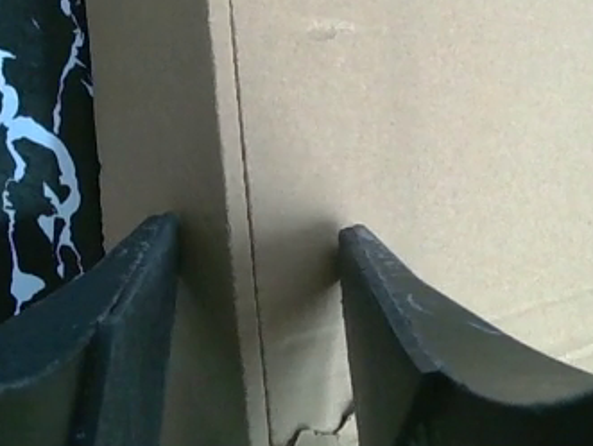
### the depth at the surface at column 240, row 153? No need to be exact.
Around 0.13 metres

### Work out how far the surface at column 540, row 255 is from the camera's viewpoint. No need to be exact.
Around 0.20 metres

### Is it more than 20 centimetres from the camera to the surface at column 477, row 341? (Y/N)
N

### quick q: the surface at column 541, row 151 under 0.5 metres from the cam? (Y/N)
Y

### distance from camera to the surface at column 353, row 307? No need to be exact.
Around 0.13 metres

